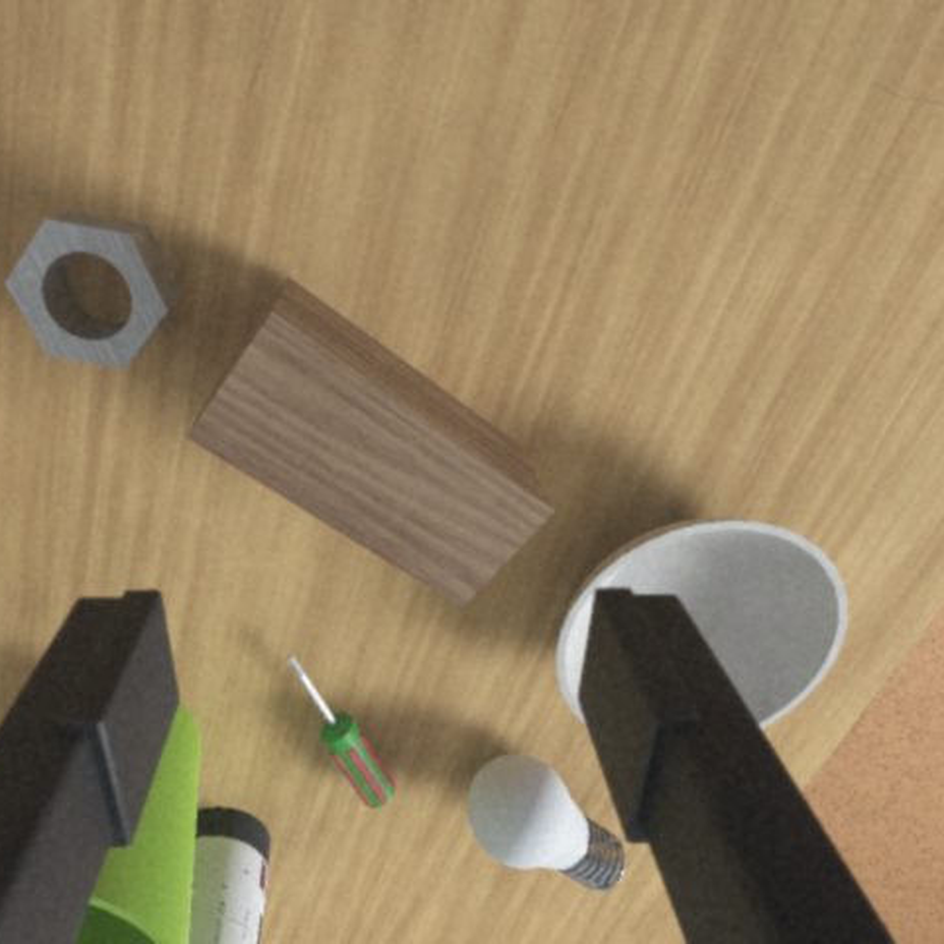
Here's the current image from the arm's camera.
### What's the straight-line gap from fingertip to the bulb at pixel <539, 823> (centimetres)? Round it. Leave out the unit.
20

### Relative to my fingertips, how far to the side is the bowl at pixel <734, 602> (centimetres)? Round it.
right: 14

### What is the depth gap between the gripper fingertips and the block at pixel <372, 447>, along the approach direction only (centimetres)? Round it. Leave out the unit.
8

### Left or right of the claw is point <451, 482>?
right

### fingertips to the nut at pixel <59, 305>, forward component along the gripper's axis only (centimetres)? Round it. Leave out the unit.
11

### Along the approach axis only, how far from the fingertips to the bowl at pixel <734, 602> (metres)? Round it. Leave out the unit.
0.13

